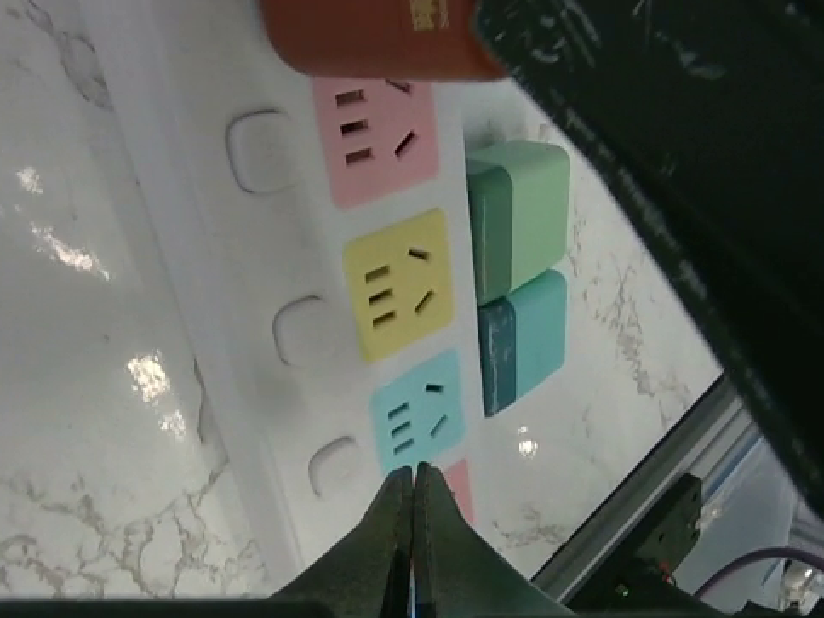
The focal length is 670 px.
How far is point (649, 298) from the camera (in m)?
0.330
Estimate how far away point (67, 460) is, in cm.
16.3
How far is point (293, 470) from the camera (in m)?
0.173
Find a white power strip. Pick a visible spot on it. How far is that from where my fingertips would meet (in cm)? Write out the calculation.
Where the fingertips would meet: pixel (412, 481), depth: about 14.9 cm
White power strip: pixel (218, 121), depth: about 13.1 cm
Ahead = object depth - fingertip depth = 13.1 - 14.9 = -1.8 cm
Right of the fingertips: about -3.8 cm
Down from the fingertips: about -7.3 cm
Straight-line distance = sqrt(ahead^2 + right^2 + down^2) = sqrt((-1.8)^2 + (-3.8)^2 + (-7.3)^2) = 8.4 cm
